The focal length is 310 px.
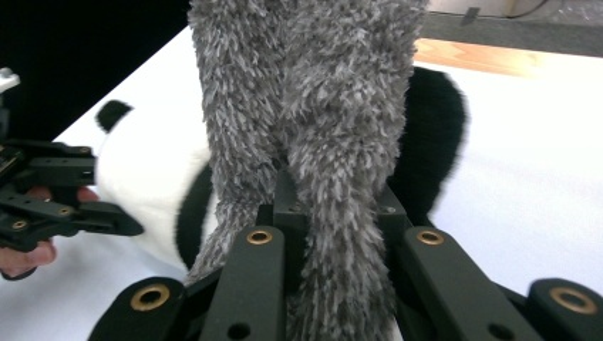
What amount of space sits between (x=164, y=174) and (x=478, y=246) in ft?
0.713

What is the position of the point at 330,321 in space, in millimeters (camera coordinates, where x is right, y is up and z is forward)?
(7, -35, 71)

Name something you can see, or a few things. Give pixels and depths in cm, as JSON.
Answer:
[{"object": "grey cloth", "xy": [320, 142], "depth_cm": 8.3}]

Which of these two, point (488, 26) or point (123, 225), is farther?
point (488, 26)

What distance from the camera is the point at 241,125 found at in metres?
0.103

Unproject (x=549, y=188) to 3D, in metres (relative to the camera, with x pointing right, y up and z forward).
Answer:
(0.185, -0.013, 0.228)

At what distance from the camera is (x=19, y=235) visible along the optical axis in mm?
185

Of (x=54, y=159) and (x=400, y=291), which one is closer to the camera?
(x=400, y=291)

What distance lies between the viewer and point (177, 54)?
0.505 meters

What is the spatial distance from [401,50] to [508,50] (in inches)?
13.74

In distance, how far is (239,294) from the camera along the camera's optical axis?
55mm

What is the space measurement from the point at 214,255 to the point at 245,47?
2.61 inches

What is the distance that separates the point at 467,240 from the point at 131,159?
0.237m

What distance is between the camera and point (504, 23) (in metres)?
1.303

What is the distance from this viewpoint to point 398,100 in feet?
0.274

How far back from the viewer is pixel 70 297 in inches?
11.48

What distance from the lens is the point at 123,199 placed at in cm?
20.1

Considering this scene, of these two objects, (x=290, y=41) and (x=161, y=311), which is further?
(x=290, y=41)
